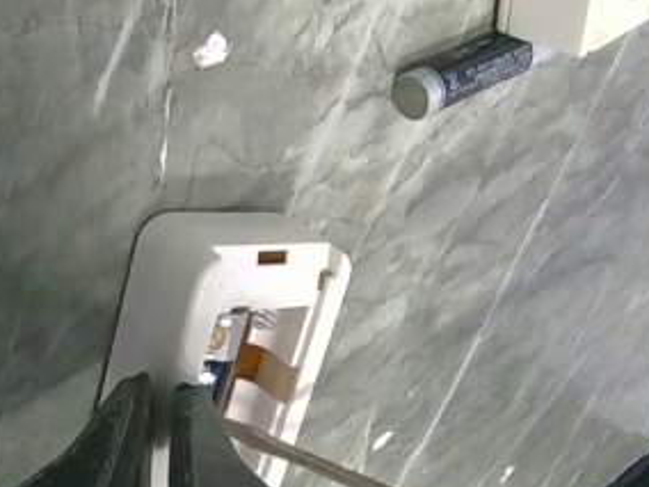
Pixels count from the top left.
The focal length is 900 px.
What's the distance to the spot at pixel (501, 371) from the camera position? Give it in cm. -> From where the picture was taken, the spot at pixel (501, 371) is about 29.2 cm away.
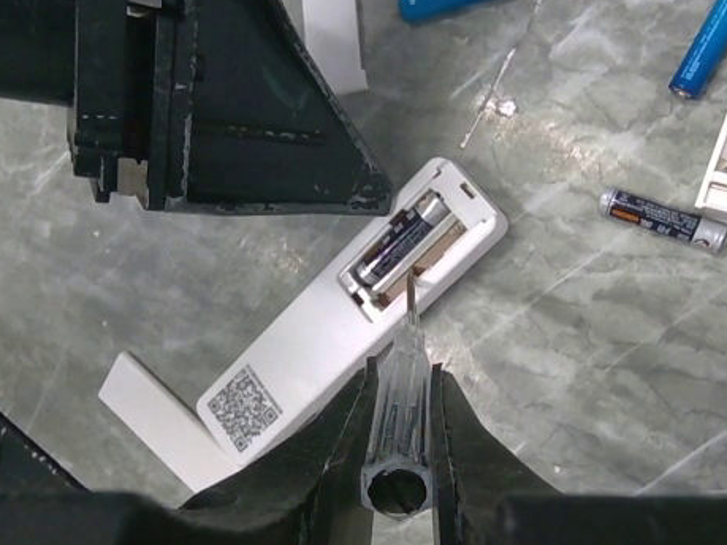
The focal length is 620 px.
What's the distance to the spot at pixel (529, 480) from the camera position? Give it in cm. -> From where the picture was taken, the spot at pixel (529, 480) is about 8.0 cm away.
